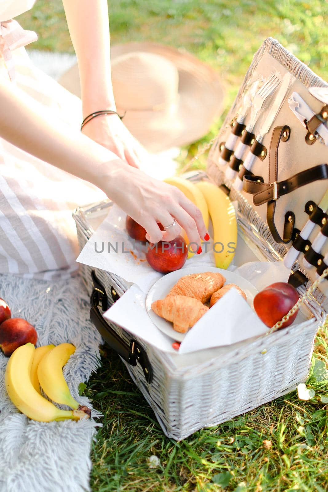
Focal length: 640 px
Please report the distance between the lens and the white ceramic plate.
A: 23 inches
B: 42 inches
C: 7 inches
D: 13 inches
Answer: B
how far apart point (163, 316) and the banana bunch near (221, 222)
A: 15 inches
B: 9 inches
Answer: B
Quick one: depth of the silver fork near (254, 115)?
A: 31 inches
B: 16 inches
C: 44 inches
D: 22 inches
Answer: C
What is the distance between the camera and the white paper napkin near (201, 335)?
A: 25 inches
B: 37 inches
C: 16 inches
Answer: B
